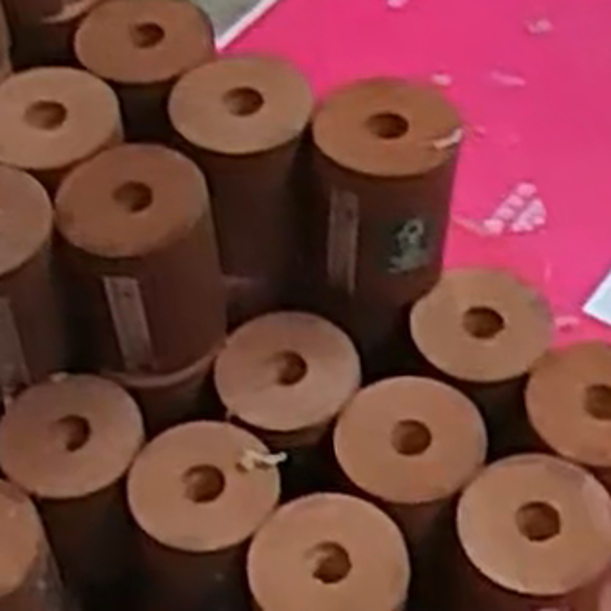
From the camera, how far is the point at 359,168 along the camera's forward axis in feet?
2.374

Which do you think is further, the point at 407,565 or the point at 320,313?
the point at 320,313

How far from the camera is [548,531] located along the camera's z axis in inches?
27.49

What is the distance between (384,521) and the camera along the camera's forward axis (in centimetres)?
70.5

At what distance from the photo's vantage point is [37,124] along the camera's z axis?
0.756m

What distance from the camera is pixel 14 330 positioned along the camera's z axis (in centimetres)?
71.7

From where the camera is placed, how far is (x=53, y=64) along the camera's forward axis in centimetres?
77.6

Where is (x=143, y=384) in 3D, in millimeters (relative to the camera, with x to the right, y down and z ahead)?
(-88, 43, 757)

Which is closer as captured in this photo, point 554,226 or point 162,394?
point 162,394

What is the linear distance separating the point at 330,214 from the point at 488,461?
0.501ft

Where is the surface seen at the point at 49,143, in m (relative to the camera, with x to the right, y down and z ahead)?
(-0.135, -0.085, 0.736)

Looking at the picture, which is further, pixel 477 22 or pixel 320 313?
pixel 477 22

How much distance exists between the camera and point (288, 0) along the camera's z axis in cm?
124.2

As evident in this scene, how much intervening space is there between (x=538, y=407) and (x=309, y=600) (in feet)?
0.540

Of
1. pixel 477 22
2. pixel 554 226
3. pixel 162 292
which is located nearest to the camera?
pixel 162 292

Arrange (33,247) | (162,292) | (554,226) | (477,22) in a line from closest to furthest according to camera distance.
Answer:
(33,247) < (162,292) < (554,226) < (477,22)

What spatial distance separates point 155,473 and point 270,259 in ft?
0.467

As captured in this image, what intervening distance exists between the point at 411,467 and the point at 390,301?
4.07 inches

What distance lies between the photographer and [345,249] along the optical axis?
2.469 ft

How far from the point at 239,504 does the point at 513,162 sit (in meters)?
0.506

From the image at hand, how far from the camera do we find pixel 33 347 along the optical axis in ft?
2.402

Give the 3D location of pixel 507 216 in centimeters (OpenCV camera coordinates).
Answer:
(15.6, -6.9, 109.1)

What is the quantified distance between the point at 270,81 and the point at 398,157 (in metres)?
0.087
